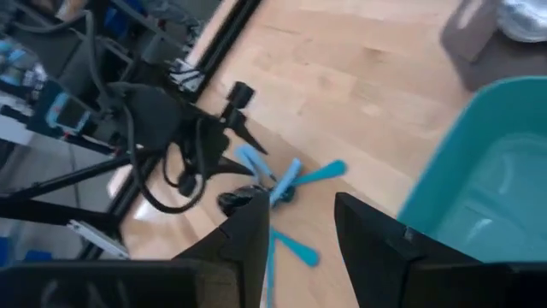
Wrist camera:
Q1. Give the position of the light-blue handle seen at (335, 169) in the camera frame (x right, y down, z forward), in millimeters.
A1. (83, 19, 380)

